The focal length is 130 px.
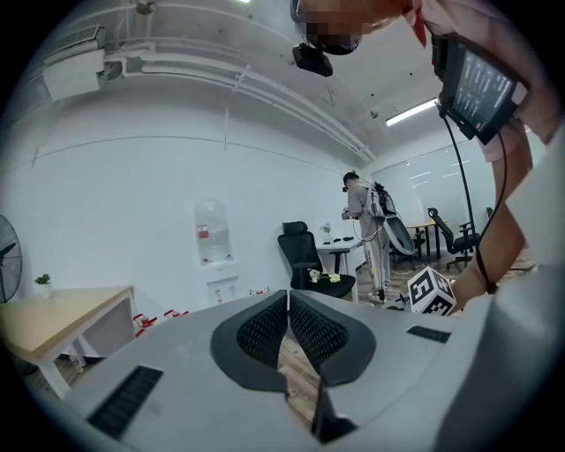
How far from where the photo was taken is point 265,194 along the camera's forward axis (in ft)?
5.004

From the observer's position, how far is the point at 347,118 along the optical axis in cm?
233.7

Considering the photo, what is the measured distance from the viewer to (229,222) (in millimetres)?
1236

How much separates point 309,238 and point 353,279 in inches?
27.46

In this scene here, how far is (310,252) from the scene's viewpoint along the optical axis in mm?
1554

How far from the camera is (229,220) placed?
48.78 inches

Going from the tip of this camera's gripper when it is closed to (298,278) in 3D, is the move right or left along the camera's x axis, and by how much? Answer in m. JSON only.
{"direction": "right", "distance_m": 0.133}

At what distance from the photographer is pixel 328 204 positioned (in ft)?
7.356

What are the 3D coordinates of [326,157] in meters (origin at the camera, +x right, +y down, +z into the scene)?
(0.843, -1.386, 2.505)

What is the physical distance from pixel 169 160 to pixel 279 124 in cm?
168.9

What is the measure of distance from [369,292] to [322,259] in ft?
2.741

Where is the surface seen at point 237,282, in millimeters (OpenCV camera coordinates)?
(-362, 437, 936)

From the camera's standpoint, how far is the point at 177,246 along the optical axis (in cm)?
93.7

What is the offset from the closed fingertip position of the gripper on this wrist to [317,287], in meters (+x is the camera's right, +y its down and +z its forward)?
(0.304, 0.546, 1.094)

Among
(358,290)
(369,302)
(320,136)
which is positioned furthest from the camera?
(320,136)

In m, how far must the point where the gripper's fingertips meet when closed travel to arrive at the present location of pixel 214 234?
0.978

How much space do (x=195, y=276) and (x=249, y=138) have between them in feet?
5.513

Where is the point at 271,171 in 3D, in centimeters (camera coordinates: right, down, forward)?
(-17.1, -68.4, 163.4)

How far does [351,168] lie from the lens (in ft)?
10.525

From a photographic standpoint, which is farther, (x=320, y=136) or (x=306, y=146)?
(x=320, y=136)

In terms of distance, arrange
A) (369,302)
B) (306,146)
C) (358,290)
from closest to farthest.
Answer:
(369,302), (358,290), (306,146)

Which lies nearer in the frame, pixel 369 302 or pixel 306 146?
pixel 369 302

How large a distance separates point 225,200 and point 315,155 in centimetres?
187.0

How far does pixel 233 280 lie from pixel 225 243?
0.964ft

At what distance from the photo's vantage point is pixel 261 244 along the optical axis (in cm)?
140.2

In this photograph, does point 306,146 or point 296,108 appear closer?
point 296,108

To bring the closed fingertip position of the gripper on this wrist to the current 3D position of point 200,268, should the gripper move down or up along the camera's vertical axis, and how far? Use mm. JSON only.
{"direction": "down", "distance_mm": 257}
